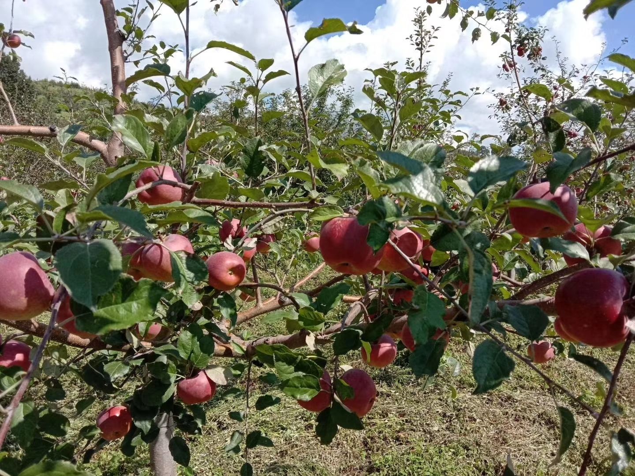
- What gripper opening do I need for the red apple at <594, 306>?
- 79 millimeters
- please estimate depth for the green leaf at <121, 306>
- 433 millimeters
